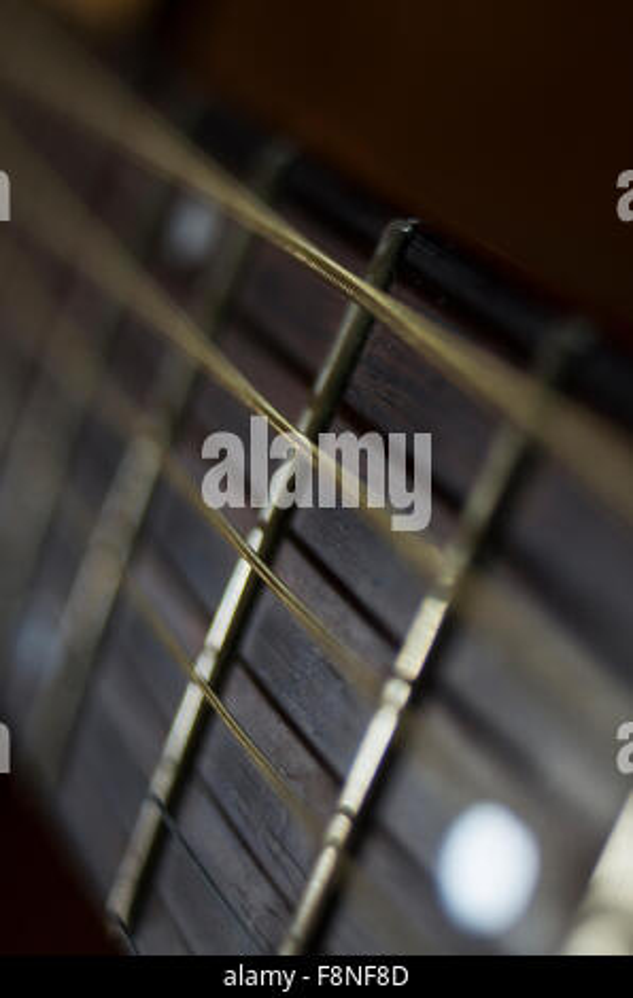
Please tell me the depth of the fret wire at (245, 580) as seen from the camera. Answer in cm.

Depth: 12.0 cm.

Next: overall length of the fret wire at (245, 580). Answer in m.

It comes to about 0.048 m.

